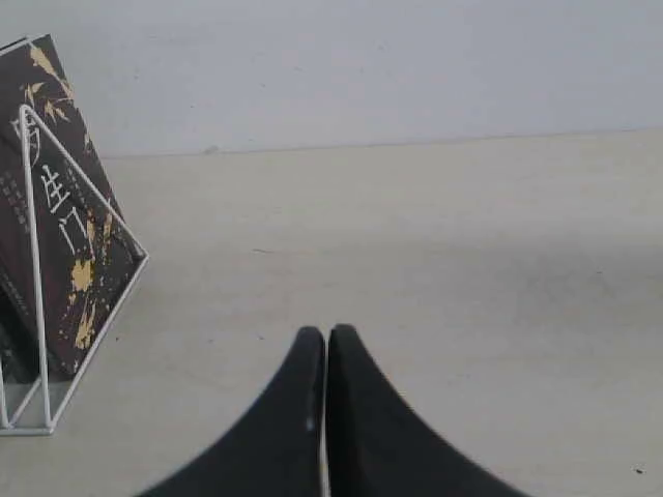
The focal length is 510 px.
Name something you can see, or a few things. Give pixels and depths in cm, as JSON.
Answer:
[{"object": "rack", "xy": [40, 300], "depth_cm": 33.1}]

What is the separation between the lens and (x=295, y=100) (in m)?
0.660

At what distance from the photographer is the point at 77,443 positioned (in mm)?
328

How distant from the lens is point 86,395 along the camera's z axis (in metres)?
0.361

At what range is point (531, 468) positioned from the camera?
295 mm

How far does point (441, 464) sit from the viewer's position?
0.067 meters

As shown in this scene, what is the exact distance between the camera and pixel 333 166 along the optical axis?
644 mm

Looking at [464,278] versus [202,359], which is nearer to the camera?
[202,359]

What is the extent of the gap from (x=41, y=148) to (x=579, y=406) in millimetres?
392

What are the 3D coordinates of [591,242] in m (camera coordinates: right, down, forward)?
(0.239, 0.015, 0.471)

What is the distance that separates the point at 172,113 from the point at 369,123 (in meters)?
0.260

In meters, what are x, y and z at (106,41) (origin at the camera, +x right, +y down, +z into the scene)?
(-0.274, -0.227, 0.633)

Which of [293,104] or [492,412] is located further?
[293,104]

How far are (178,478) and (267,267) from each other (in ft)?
1.347

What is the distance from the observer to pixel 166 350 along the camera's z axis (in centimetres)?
39.1

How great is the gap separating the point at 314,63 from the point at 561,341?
0.428 metres

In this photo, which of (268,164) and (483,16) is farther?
(268,164)

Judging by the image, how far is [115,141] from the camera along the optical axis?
2.311ft
